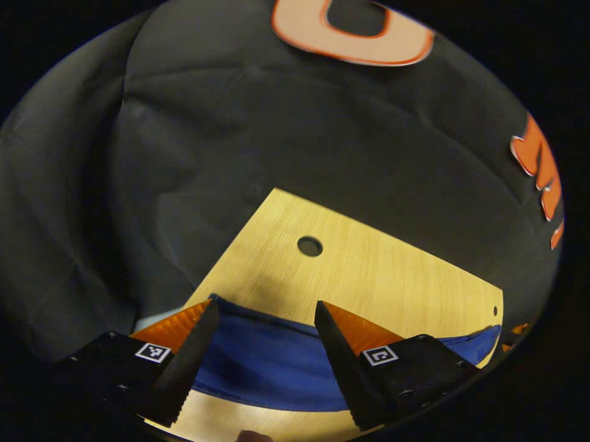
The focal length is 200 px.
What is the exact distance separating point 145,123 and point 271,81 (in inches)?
12.82

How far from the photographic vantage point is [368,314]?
13.56 inches

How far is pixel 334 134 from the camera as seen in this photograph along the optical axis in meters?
0.346

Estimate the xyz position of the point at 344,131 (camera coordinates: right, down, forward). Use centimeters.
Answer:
(10.0, -19.3, 33.4)

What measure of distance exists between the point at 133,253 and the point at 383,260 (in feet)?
2.970

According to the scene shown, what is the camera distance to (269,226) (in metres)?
0.463

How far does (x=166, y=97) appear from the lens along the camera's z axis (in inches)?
11.14

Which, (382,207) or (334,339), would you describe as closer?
(334,339)

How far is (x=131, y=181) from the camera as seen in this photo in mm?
420

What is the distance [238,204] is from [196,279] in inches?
21.68

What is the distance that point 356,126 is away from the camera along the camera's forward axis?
31.7 centimetres

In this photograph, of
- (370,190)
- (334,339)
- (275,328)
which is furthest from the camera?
(370,190)

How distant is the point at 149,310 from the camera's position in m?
0.746

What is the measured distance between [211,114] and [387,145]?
14.85 inches

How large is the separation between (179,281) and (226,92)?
3.185ft

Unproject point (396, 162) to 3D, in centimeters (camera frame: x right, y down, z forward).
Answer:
(21.0, -13.3, 34.9)

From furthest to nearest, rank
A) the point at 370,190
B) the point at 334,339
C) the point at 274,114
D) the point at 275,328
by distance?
the point at 370,190, the point at 274,114, the point at 275,328, the point at 334,339

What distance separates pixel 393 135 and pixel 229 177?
0.434 meters

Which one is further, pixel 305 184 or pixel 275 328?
pixel 305 184

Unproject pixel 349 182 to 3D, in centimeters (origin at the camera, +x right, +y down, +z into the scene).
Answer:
(12.9, -10.1, 44.0)

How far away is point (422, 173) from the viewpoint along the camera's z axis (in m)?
0.341

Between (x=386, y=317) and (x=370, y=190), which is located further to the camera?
(x=370, y=190)

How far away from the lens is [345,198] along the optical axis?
48.8cm
